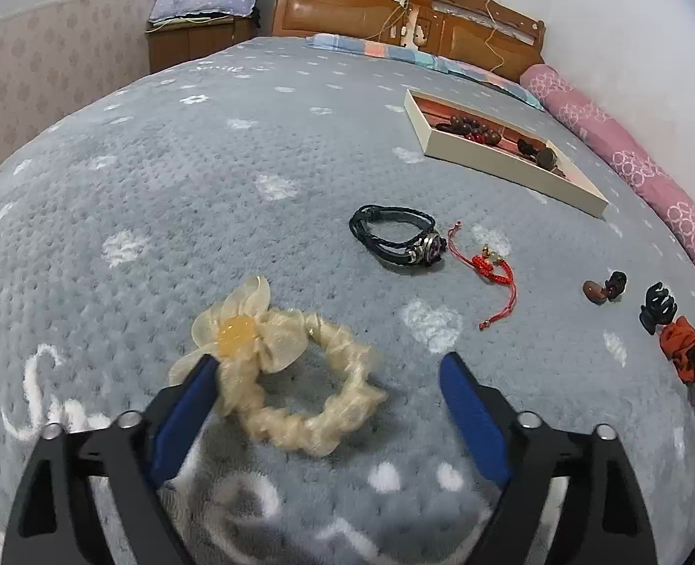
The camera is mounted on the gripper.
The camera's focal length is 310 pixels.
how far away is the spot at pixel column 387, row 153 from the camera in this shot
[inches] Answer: 12.8 in
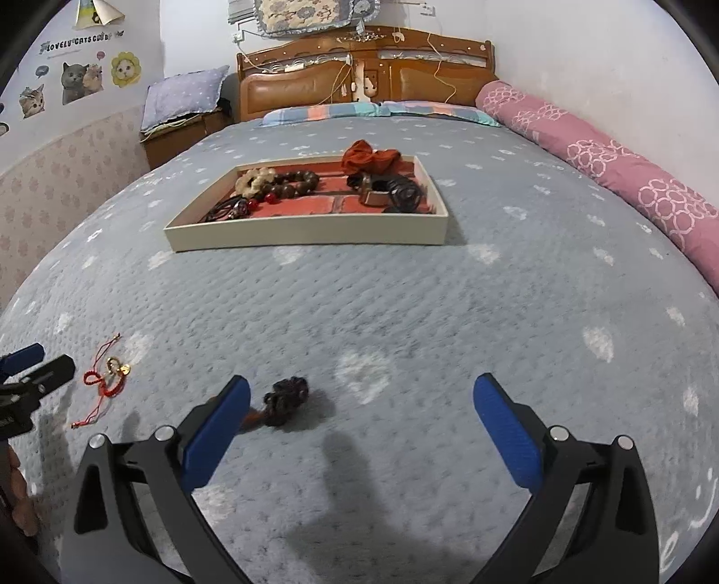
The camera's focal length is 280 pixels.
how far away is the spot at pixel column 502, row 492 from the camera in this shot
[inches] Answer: 4.1 in
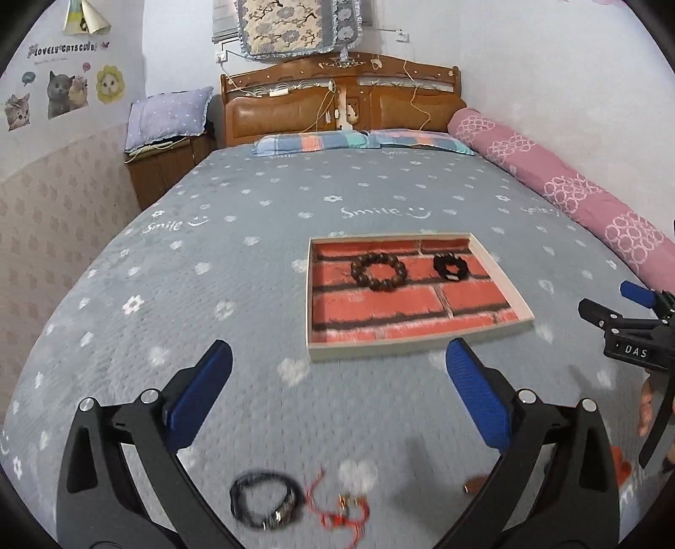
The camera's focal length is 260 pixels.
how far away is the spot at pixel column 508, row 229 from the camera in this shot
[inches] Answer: 22.8 in
